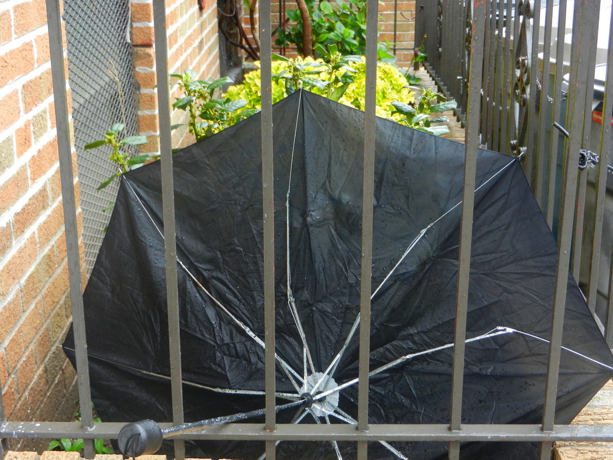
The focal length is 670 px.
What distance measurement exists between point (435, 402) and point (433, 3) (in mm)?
4471

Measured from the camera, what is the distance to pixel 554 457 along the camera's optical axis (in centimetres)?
143

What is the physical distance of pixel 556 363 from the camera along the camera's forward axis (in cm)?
121

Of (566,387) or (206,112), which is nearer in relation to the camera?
(566,387)

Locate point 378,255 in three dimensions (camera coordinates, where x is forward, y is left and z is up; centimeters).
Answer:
(164, -18, -6)

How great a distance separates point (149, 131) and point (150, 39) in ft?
1.53

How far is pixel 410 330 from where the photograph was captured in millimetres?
1550

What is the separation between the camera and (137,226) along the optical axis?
66.8 inches

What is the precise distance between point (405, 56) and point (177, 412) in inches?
263

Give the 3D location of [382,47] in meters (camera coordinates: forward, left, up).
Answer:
(4.43, -0.50, 1.20)

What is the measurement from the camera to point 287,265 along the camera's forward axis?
1670 mm

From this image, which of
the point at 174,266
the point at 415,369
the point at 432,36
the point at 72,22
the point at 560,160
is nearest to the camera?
the point at 174,266

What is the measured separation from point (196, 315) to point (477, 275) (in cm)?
68

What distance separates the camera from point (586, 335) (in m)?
1.44

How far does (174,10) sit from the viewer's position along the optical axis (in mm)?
3775

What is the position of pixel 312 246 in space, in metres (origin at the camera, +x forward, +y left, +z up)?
(1.66, -0.02, -0.04)

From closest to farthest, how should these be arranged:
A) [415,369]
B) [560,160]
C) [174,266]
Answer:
[174,266], [415,369], [560,160]

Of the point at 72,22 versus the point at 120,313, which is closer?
the point at 120,313

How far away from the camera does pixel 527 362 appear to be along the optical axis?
1455 millimetres

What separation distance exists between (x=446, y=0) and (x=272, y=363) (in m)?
4.04

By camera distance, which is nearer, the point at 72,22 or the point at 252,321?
the point at 252,321

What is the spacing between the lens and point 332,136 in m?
1.77

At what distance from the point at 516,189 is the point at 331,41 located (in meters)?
4.07
